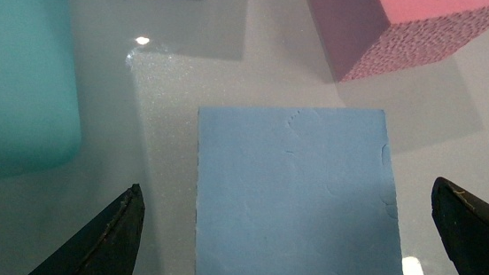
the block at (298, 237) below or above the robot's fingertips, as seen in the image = below
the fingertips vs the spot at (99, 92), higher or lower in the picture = lower
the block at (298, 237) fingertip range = 16 mm
